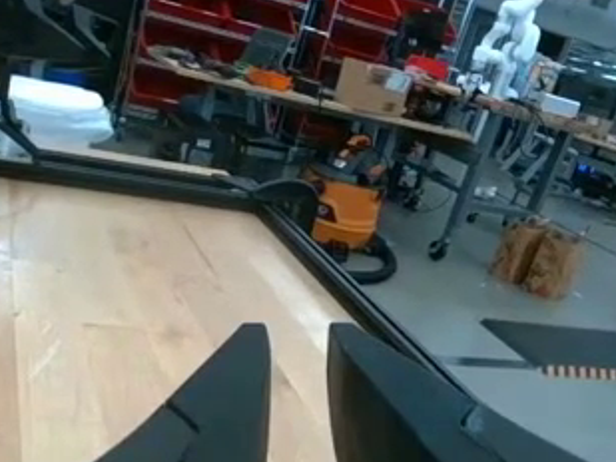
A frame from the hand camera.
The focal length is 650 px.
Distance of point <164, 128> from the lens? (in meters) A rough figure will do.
Roughly 3.37 m from the viewpoint.
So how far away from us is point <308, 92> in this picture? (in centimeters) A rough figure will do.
Point <308, 92> sits about 344 cm away.
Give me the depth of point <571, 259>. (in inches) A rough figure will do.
Point <571, 259> sits about 146 in away.
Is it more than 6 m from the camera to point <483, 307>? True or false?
False
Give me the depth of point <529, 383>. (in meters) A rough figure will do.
I'd say 2.70 m.
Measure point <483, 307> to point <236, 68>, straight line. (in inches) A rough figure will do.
Approximately 69 in.
